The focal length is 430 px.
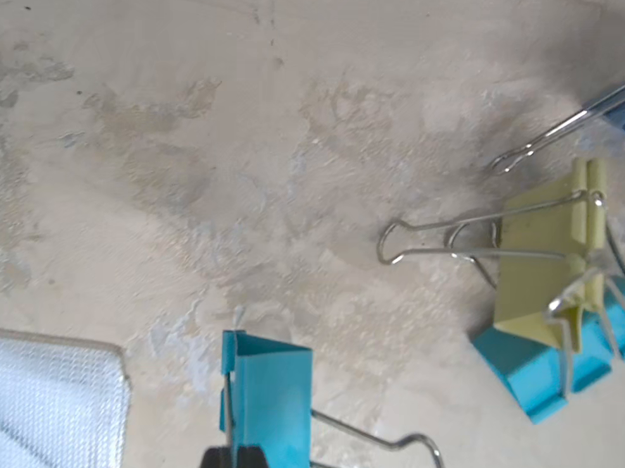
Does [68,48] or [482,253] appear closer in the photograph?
[482,253]

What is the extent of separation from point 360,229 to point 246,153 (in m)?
0.058

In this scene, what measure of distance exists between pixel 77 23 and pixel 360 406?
0.703 ft

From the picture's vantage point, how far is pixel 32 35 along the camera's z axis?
7.72 inches

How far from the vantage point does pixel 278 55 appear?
0.616 feet

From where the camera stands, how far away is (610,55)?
180mm

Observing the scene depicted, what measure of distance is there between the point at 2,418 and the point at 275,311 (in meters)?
0.145

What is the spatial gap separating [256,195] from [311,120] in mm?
39

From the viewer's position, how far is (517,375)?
15.5 cm

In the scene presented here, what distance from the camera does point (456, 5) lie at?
18.4 centimetres

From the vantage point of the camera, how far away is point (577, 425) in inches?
6.93

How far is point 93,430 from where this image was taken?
0.601ft

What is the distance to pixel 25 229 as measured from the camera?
19.2 cm

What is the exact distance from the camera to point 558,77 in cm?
18.1

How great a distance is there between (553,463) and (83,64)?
10.05 inches

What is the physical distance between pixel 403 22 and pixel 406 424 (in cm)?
15.3

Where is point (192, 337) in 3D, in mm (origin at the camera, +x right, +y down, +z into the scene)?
(-55, 43, 185)

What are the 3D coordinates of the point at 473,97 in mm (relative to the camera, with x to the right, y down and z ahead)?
(61, -51, 182)

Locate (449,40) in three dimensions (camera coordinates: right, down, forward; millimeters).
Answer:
(53, -74, 184)
